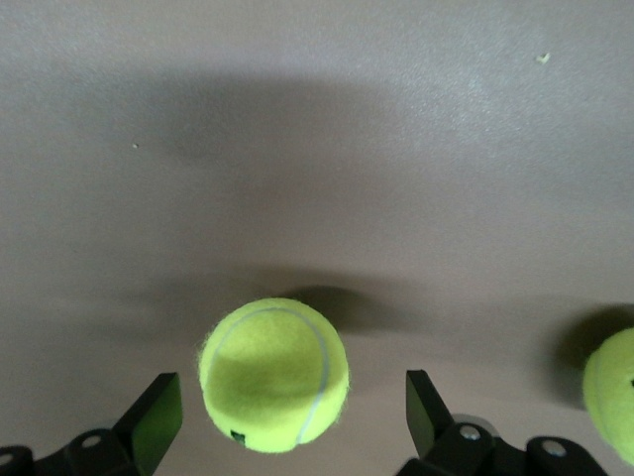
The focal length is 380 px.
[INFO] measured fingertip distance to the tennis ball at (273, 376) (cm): 1.7
